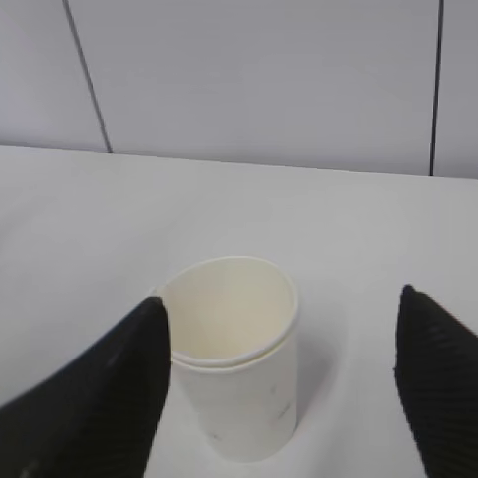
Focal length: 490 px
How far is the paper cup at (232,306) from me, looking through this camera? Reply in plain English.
From the viewpoint of this photo, the paper cup at (232,306) is 26.5 centimeters away.
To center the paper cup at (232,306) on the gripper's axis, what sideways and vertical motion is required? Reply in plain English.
The sideways and vertical offset from the gripper's axis to the paper cup at (232,306) is 2.5 centimeters left and 7.8 centimeters down.
